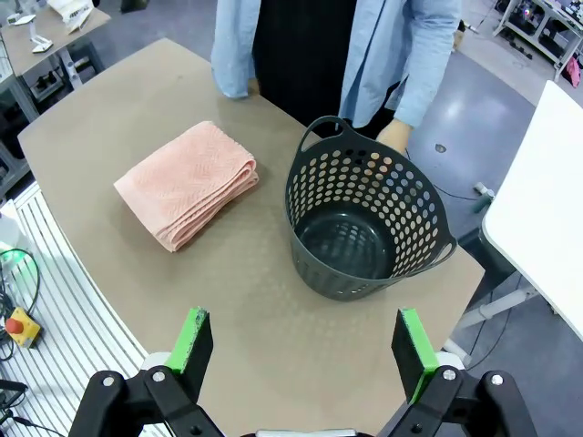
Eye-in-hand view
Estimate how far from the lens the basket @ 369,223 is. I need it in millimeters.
roughly 654 millimeters
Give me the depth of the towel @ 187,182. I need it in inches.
roughly 24.7 inches
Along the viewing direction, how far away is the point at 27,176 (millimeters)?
roughly 1704 millimeters
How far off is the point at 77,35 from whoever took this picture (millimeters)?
roughly 1232 millimeters
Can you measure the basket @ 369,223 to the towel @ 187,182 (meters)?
roughly 0.373 meters
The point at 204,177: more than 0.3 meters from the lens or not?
yes
